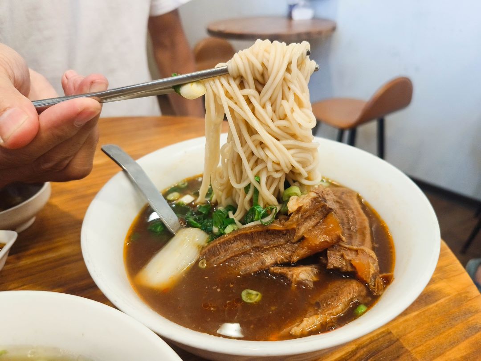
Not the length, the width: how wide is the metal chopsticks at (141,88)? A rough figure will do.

The real-world width of the metal chopsticks at (141,88) is close to 6 mm.

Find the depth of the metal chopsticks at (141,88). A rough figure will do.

The distance between the lens and the metal chopsticks at (141,88) is 232 mm.

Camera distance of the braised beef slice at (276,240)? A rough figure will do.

In this image, the depth of the braised beef slice at (276,240) is roughly 264 mm.

